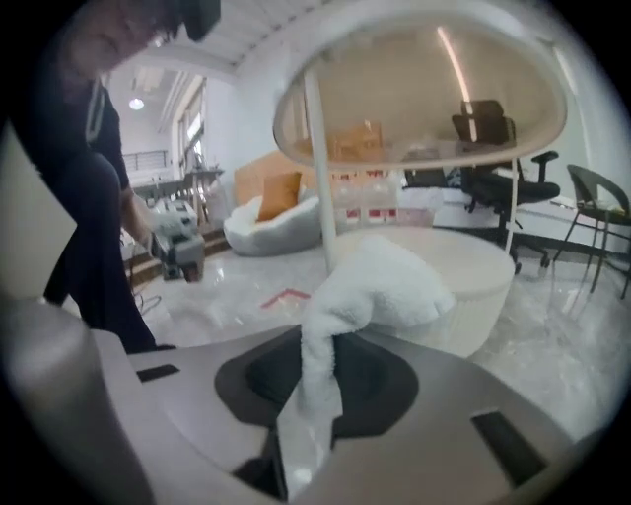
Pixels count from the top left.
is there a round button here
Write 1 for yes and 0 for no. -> 0
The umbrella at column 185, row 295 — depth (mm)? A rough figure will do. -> not in frame
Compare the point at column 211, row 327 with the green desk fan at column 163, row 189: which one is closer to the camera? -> not in the image
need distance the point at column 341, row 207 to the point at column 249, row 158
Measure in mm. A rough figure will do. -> 1633 millimetres
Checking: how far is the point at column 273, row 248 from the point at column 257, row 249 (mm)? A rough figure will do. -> 115 millimetres
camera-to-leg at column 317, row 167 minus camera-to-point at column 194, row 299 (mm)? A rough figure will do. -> -403 millimetres
